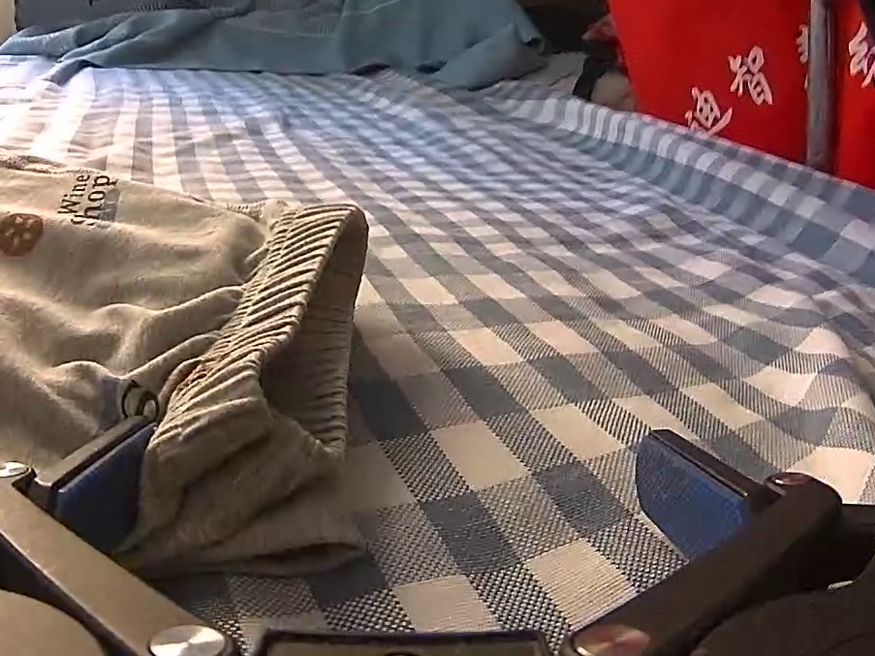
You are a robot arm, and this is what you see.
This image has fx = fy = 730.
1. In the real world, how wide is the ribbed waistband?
0.034 metres
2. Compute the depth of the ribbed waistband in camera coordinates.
0.151 metres
